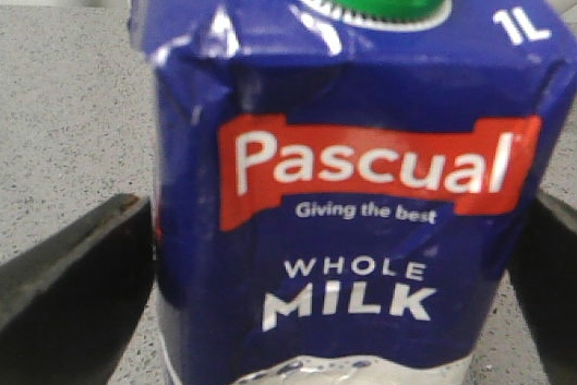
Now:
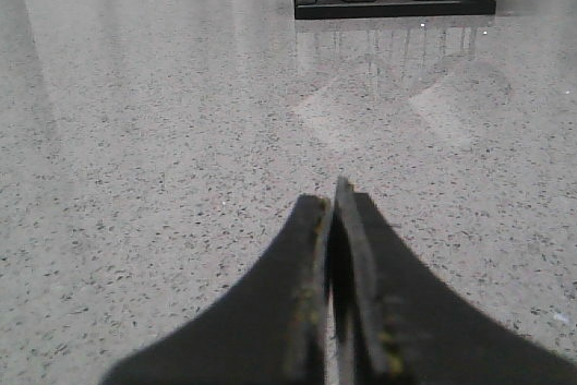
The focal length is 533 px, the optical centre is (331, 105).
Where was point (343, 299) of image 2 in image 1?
on the gripper
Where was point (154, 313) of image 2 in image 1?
out of view
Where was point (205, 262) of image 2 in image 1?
out of view
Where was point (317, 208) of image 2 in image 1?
on the gripper
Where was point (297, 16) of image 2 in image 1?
hidden
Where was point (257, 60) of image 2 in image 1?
hidden
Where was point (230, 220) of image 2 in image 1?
out of view
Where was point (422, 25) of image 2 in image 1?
hidden
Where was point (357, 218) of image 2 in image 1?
on the gripper
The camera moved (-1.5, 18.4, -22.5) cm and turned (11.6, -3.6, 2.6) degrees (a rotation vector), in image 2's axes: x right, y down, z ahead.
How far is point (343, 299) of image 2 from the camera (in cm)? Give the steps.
In image 1: it moves with the camera, so can't triangulate
Depth ~ 9.8 cm
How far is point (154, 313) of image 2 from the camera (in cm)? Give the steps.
In image 1: out of view, so can't triangulate
Depth ~ 20.2 cm
